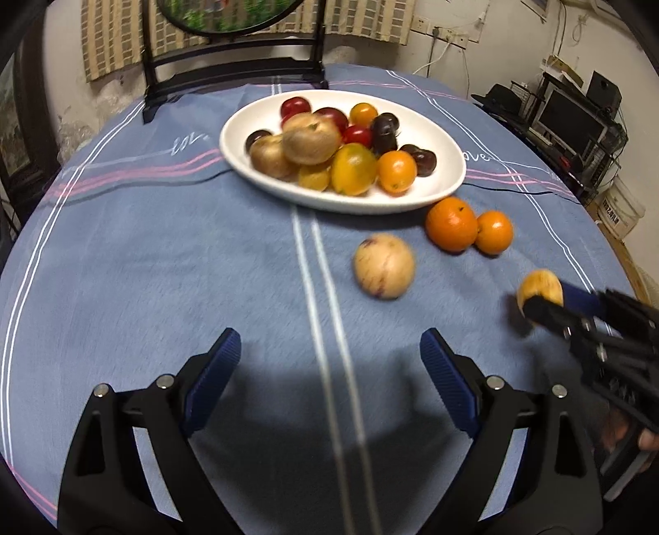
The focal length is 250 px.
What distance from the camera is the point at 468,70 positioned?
2.983 ft

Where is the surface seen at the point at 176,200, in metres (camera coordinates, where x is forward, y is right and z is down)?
(0.190, -0.135, -0.054)

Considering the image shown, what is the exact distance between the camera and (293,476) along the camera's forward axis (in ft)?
0.295

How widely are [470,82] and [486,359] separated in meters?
1.492

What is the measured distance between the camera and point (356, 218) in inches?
7.64

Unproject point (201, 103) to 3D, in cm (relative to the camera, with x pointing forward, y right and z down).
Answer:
(32.8, -21.7, -26.8)

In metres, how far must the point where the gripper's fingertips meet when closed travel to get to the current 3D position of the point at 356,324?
0.022

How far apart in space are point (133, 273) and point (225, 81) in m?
0.430

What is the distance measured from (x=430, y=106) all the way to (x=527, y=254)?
34.8cm

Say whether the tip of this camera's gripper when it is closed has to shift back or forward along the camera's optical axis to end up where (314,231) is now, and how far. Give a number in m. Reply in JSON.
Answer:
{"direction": "forward", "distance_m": 0.051}

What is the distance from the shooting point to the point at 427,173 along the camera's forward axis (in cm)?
23.6

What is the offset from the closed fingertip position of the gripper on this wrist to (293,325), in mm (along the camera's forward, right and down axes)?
(10, -20, 2)

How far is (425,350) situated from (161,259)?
0.585 feet

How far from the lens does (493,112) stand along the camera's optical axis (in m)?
0.908

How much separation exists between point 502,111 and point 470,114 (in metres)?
0.820

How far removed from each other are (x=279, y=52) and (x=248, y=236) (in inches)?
42.12

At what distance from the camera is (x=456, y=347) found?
13.9 cm

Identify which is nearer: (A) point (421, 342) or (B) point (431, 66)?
(A) point (421, 342)

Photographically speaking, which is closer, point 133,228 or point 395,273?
point 395,273

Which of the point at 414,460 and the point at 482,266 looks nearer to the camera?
the point at 414,460

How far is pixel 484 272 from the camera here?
17.7 cm

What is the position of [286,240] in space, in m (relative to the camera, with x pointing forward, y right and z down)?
(0.177, -0.030, -0.015)

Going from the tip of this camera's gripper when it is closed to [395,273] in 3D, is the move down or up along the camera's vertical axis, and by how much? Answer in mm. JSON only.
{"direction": "up", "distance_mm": 28}

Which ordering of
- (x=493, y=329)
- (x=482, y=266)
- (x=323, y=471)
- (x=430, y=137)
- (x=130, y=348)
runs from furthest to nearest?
1. (x=430, y=137)
2. (x=482, y=266)
3. (x=493, y=329)
4. (x=130, y=348)
5. (x=323, y=471)

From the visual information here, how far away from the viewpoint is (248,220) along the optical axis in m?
0.185

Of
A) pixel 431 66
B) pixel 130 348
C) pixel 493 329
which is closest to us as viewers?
pixel 130 348

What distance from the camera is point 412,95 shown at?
415 mm
